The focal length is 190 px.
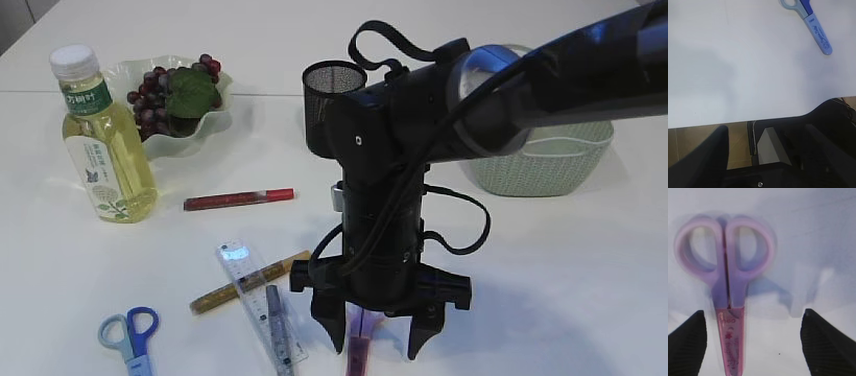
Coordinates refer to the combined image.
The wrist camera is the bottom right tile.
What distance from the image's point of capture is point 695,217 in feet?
0.320

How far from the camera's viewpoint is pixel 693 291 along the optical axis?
0.120 metres

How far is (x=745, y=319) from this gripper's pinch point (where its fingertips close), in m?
0.014

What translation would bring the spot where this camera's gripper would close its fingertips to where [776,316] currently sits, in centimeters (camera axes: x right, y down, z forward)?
(1.6, 0.3, 1.2)

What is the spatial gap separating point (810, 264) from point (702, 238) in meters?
0.064

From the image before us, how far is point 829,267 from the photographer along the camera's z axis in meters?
0.117

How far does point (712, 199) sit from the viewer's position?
0.094 meters

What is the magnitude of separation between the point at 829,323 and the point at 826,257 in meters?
0.038

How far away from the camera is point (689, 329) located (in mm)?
92

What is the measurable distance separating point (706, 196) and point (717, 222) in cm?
1.3

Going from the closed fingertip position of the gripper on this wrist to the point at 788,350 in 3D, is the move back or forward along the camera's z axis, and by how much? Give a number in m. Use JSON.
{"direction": "forward", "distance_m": 0.029}

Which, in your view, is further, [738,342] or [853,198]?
[738,342]

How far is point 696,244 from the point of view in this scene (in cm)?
10.5

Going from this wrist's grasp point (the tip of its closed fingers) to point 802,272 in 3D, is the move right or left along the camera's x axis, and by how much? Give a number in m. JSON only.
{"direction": "right", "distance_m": 0.030}

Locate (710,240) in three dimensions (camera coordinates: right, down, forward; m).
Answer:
(-0.028, -0.023, 0.104)

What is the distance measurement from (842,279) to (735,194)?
8.1cm

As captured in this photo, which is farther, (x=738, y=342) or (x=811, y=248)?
(x=738, y=342)

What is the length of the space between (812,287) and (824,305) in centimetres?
1.7

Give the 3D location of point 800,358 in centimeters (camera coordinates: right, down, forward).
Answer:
(3.0, 6.0, 15.6)

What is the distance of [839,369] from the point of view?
0.245ft

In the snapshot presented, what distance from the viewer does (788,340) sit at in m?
0.145

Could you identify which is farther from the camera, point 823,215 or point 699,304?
point 699,304

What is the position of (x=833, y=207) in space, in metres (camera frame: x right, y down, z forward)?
(0.037, -0.039, 0.100)

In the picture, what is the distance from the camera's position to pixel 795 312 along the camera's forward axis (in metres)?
0.133

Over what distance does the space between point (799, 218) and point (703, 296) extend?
0.074 meters
